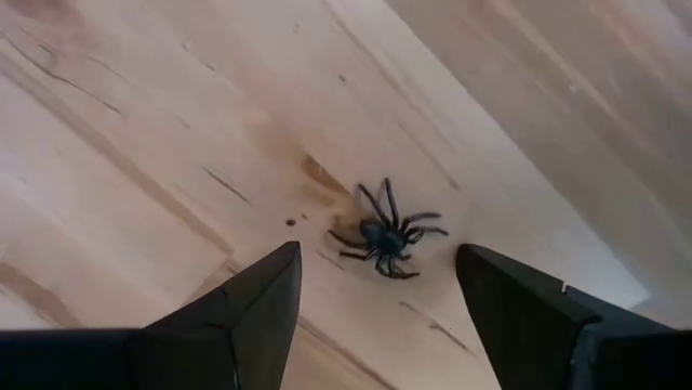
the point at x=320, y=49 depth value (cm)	10
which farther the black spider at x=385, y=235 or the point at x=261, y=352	black spider at x=385, y=235
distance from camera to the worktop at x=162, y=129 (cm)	11
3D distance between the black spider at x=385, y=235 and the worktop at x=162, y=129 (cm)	8
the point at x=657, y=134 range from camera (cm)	9
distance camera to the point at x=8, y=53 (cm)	11
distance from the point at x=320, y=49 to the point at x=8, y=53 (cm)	10
